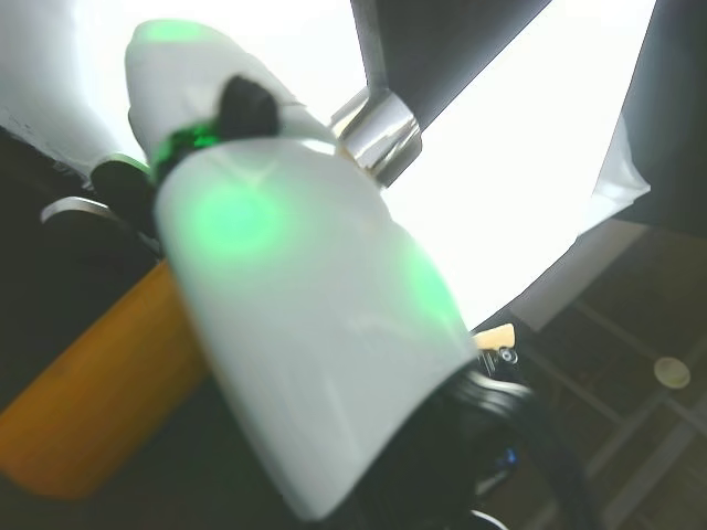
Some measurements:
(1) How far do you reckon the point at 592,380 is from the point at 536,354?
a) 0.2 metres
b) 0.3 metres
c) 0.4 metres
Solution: b
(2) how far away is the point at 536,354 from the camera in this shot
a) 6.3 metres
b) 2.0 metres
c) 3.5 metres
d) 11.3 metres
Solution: b
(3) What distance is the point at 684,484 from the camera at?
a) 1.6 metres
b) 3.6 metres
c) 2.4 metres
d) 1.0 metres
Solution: a
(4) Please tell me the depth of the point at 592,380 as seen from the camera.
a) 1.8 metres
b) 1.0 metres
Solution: a
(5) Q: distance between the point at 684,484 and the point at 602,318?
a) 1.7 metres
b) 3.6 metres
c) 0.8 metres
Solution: c
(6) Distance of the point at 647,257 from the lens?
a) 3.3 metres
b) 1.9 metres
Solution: b
